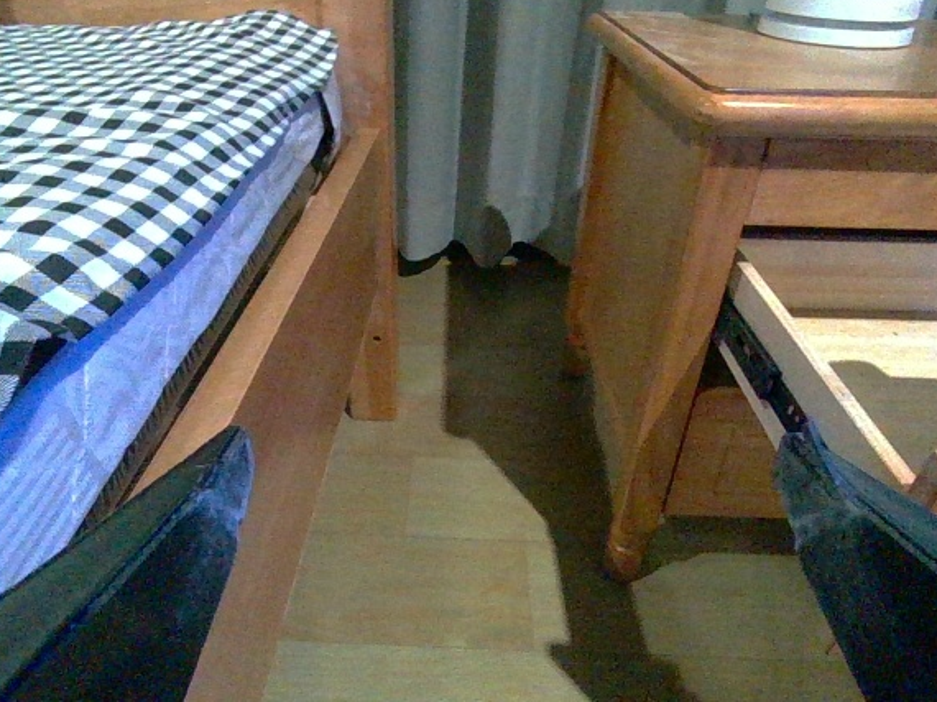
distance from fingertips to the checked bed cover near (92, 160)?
~10.2 in.
